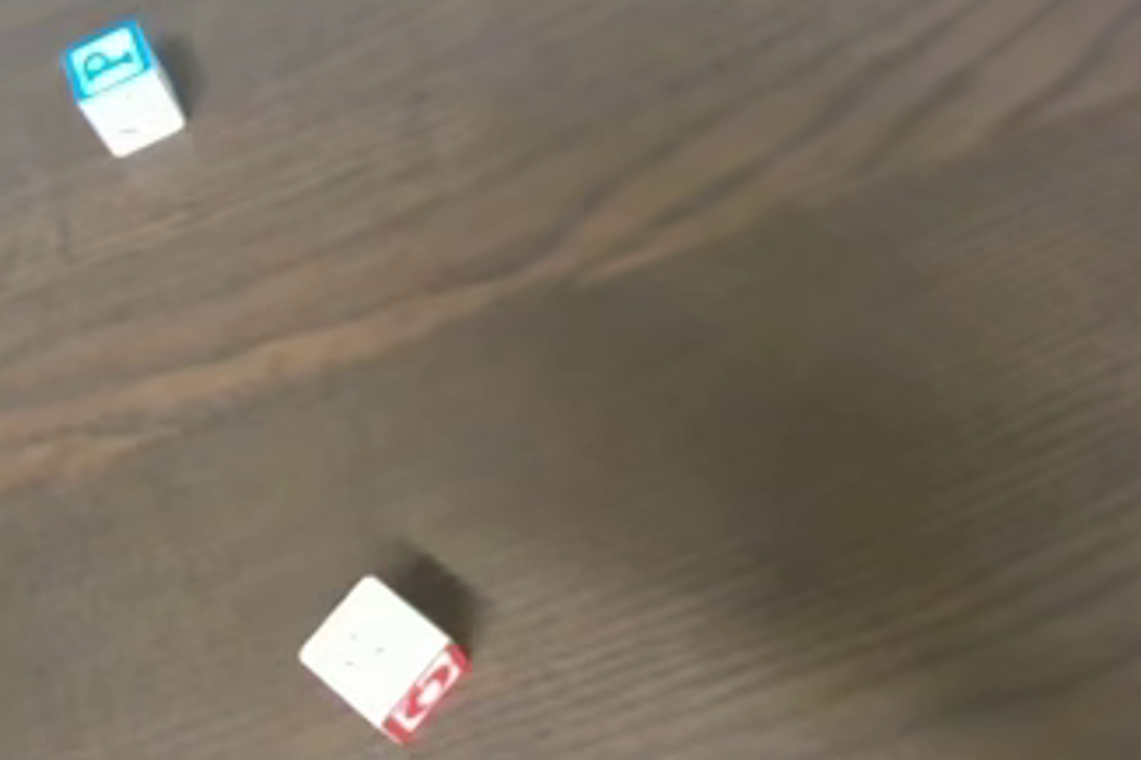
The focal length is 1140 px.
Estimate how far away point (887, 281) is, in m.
0.35
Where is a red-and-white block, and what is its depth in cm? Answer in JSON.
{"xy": [383, 653], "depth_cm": 30.1}
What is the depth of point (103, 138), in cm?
42.1
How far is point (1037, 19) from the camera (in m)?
0.38
